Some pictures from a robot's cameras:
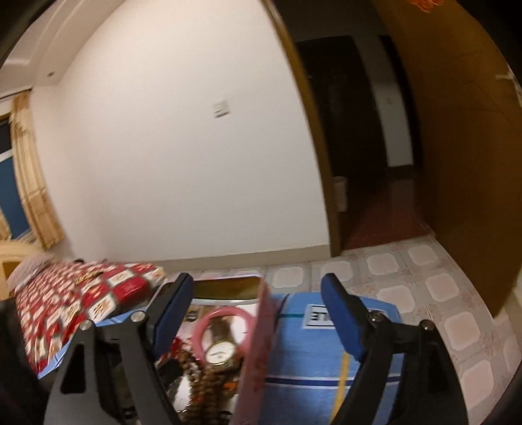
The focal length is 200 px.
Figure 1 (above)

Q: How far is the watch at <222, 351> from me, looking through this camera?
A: approx. 0.5 feet
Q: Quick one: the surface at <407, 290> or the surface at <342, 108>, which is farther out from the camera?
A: the surface at <342, 108>
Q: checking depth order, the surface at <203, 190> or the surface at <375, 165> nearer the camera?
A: the surface at <203, 190>
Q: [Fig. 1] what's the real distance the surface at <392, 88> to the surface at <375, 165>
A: approx. 3.8 feet
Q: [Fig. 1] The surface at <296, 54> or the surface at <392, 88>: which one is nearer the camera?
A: the surface at <296, 54>
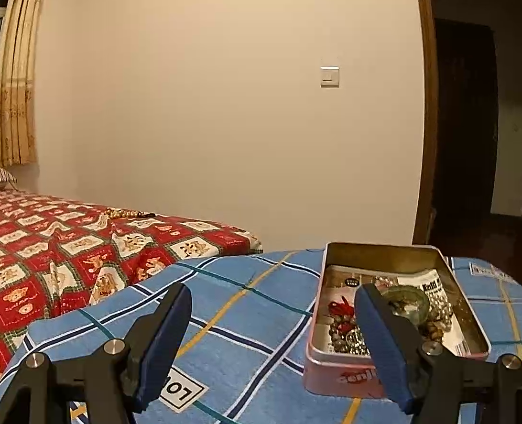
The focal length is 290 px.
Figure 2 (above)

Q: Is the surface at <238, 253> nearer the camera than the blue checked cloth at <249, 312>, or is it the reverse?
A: the blue checked cloth at <249, 312>
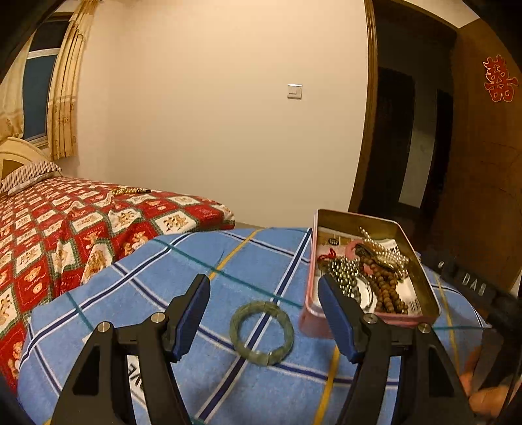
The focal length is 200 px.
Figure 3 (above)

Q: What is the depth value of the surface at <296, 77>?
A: approx. 3.1 feet
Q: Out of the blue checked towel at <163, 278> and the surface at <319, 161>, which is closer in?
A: the blue checked towel at <163, 278>
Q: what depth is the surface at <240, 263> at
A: approx. 0.8 feet
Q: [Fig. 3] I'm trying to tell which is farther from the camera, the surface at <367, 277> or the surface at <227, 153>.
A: the surface at <227, 153>
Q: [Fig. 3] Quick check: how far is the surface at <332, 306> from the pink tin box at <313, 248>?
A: approx. 0.4 feet
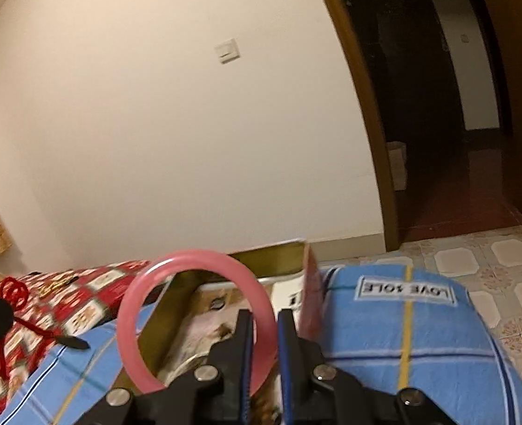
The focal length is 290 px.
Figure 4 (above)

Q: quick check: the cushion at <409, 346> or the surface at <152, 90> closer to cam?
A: the cushion at <409, 346>
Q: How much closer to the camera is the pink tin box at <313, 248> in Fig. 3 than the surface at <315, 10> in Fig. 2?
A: 3.0 feet
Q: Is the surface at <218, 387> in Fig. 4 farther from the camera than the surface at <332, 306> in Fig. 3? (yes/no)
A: no
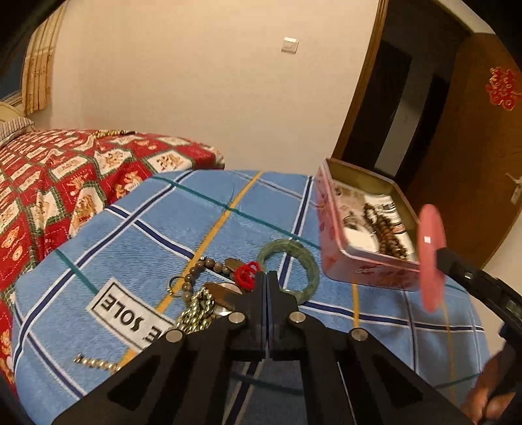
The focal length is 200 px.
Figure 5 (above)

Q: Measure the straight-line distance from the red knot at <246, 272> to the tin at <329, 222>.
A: approx. 0.3 feet
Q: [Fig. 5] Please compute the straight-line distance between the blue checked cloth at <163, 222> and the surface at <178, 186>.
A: approx. 0.2 feet
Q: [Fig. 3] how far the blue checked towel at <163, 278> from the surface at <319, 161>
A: approx. 3.7 feet
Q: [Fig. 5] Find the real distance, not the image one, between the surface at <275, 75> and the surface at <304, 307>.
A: approx. 3.9 feet
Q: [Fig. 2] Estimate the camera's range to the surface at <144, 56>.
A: approx. 4.9 feet
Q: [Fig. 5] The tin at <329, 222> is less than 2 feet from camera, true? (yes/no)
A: yes
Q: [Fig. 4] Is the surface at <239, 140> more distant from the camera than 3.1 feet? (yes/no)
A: yes
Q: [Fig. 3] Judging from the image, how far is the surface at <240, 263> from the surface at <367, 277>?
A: approx. 0.5 feet
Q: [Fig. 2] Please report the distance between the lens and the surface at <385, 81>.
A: approx. 3.6 feet
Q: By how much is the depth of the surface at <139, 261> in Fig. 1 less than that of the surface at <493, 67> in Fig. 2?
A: 0.8 feet
